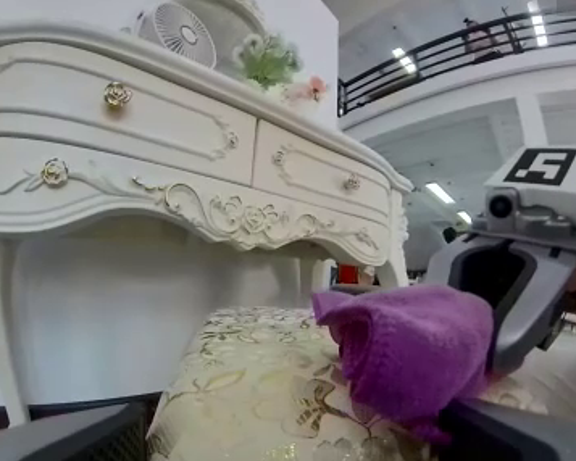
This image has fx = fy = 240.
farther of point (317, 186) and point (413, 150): Point (413, 150)
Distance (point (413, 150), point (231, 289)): 3630 millimeters
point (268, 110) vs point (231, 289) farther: Point (231, 289)
